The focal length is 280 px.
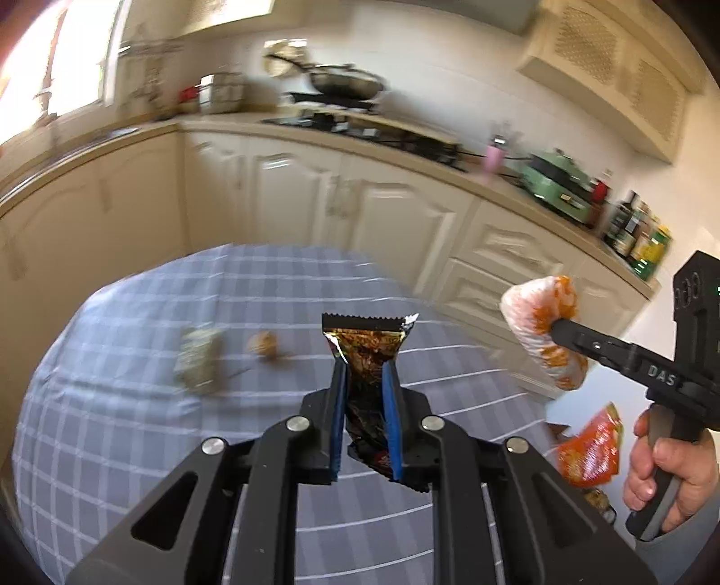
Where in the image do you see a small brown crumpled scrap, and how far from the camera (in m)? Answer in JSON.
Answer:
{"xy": [266, 344], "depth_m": 0.231}

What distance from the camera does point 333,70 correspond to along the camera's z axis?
2.433 feet

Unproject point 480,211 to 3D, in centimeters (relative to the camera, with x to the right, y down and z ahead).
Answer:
(34.1, -25.7, 72.1)

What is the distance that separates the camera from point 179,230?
1.117 m

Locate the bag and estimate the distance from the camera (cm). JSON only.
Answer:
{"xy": [540, 324], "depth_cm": 16.0}

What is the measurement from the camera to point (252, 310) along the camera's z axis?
0.897 feet

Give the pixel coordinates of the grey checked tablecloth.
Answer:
(135,450)

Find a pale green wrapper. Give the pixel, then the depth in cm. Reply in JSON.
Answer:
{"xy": [198, 360], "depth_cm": 21.4}

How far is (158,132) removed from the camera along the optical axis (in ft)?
2.370

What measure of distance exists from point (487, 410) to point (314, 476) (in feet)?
0.749

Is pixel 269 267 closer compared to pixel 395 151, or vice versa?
pixel 269 267

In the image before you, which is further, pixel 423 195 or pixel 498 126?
pixel 498 126

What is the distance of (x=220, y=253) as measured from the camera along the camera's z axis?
1.082ft

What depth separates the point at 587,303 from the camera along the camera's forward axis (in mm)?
736

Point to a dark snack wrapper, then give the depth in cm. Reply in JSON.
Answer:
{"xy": [367, 347], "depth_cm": 12.3}

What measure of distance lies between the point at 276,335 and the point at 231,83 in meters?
1.463

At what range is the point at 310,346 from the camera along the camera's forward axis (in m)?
0.257

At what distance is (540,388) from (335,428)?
1.315 m

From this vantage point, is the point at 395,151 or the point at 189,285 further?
the point at 395,151

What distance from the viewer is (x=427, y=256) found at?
0.867 meters

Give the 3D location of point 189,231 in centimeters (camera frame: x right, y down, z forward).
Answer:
(-86.3, -34.3, 116.3)

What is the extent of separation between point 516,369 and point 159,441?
1.202 metres

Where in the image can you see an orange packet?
[590, 446]
